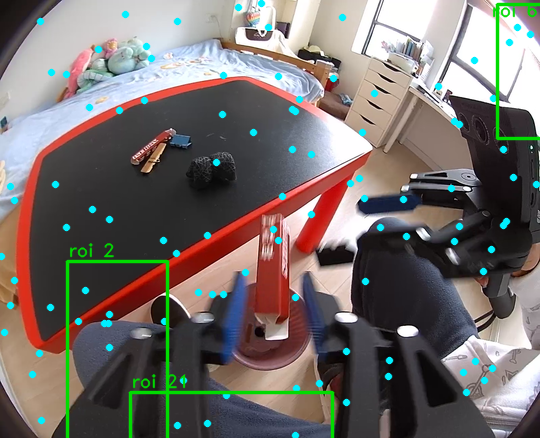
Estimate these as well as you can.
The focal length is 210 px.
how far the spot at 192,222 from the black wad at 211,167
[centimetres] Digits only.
7.2
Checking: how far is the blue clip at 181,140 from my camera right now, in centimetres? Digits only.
29.0
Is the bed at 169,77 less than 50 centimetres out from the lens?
No
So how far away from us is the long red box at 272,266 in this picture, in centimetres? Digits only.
12.8
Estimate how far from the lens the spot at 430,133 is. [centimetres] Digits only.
132.3
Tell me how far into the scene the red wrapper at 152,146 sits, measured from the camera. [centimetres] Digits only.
26.5
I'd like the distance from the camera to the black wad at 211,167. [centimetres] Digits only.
23.8
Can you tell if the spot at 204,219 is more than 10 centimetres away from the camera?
Yes
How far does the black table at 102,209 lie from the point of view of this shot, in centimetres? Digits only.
20.6
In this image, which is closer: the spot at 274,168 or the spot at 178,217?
spot at 178,217
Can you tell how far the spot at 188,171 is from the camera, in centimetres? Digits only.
24.6
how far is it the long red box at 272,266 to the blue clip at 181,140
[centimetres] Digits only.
27.4
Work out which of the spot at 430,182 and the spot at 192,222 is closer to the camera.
spot at 430,182
